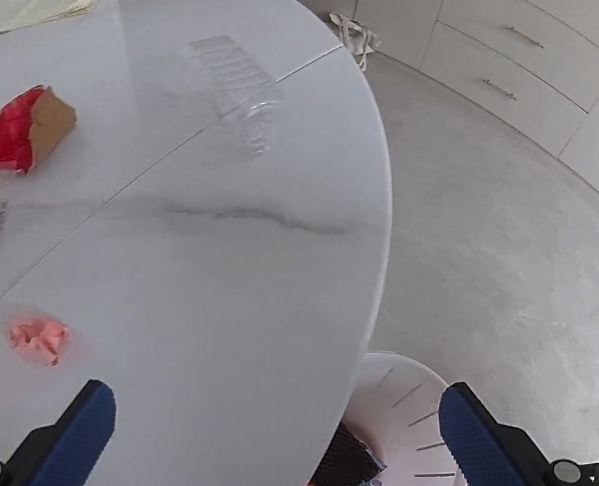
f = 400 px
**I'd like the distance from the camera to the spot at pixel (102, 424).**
In this image, the depth of the spot at pixel (102, 424) is roughly 3.6 inches.

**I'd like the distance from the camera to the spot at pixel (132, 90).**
In this image, the depth of the spot at pixel (132, 90) is roughly 14.6 inches.

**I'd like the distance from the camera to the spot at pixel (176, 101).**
In this image, the depth of the spot at pixel (176, 101) is roughly 14.3 inches.

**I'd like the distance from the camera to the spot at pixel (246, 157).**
In this image, the depth of the spot at pixel (246, 157) is roughly 12.9 inches.

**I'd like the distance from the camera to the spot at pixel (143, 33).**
In this image, the depth of the spot at pixel (143, 33) is roughly 17.5 inches.

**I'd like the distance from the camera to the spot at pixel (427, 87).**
In this image, the depth of the spot at pixel (427, 87) is roughly 70.2 inches.

